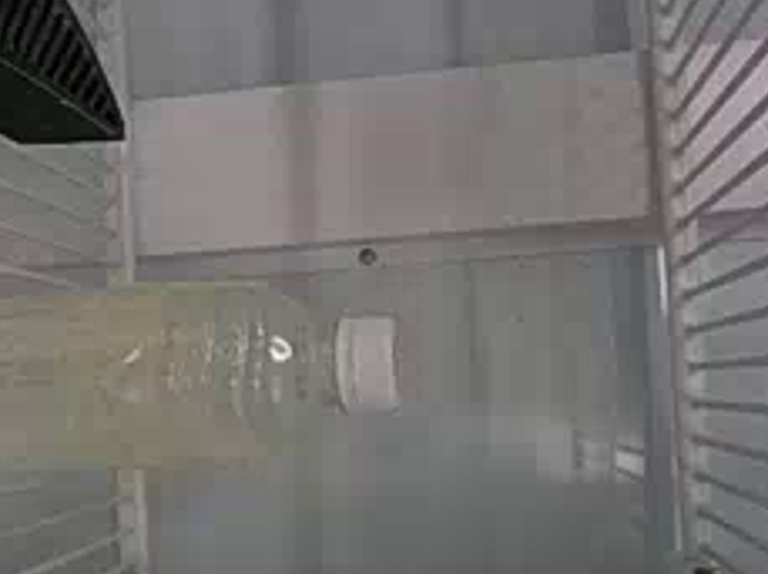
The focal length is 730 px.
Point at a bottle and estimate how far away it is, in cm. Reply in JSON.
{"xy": [169, 374], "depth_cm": 22.0}
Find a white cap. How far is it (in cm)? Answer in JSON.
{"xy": [367, 380], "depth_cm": 22.5}
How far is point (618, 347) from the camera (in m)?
0.380
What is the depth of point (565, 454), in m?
0.382
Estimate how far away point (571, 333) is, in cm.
38.3
